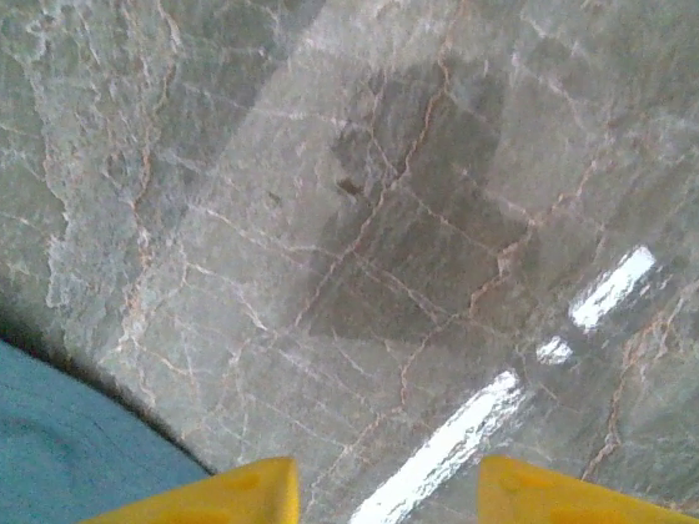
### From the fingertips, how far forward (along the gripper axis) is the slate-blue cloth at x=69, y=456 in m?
0.040 m.

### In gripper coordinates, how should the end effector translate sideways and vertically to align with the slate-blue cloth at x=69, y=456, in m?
0.095 m left, then 0.034 m down.

